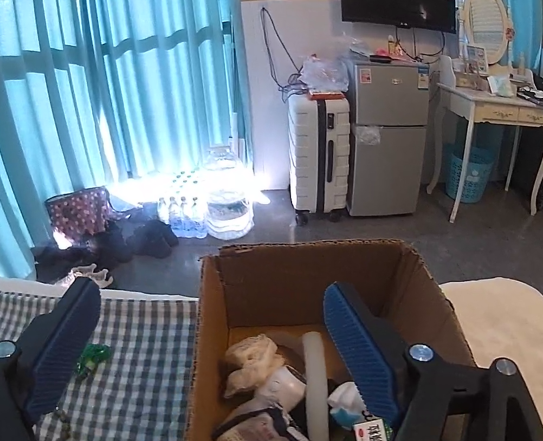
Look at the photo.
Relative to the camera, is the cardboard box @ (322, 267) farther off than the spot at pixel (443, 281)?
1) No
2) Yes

1

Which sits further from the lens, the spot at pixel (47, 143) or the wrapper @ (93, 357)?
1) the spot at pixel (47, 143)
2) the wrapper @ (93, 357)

1

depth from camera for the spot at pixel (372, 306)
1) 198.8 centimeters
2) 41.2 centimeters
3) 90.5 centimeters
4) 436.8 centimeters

2

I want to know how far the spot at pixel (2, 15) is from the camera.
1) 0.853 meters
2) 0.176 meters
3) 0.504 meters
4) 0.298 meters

1

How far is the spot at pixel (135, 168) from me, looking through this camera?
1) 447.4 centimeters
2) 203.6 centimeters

2

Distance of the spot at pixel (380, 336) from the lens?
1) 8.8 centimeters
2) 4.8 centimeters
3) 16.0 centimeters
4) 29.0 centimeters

1

